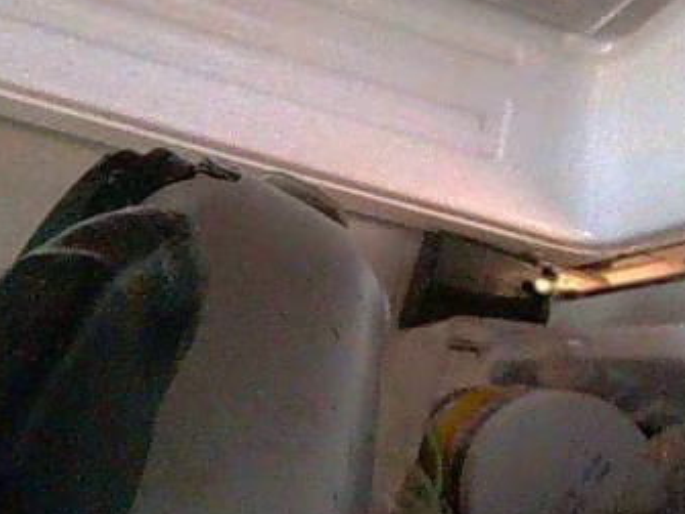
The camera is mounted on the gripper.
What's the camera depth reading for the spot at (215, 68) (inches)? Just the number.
11.9
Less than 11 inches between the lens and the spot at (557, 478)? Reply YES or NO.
YES
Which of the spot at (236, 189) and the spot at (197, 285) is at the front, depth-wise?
spot at (197, 285)
